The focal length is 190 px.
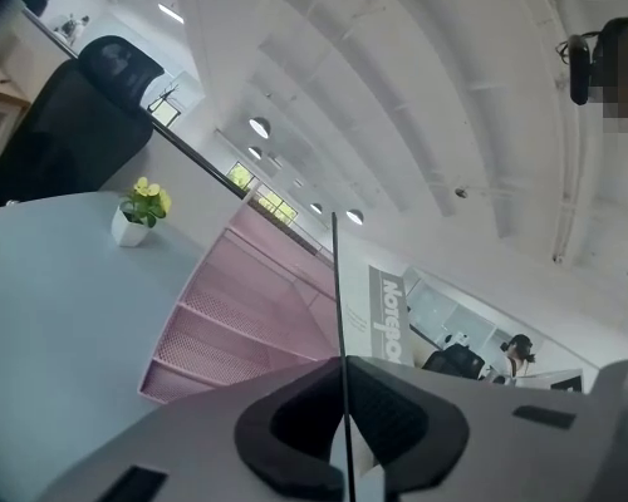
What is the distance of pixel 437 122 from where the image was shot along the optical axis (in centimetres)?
218.2

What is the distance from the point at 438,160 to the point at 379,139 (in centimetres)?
125.8

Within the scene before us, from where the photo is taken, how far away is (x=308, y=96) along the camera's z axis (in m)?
3.401

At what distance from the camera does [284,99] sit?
3745 millimetres

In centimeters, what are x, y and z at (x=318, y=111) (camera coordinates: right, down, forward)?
(1.8, -303.3, 361.6)

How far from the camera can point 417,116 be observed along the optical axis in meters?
2.366

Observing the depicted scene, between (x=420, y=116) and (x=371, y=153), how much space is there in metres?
1.510

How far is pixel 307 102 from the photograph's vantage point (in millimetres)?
3544

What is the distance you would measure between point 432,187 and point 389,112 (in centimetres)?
161.3

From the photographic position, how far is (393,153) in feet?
11.158

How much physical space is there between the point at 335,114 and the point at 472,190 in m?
3.053

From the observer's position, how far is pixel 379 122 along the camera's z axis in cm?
304.6

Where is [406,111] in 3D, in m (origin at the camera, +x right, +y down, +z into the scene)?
(1.403, -2.285, 2.438)

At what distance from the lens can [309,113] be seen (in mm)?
3796

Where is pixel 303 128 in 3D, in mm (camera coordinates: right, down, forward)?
(-328, -3018, 4278)

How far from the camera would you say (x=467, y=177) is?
2454 millimetres
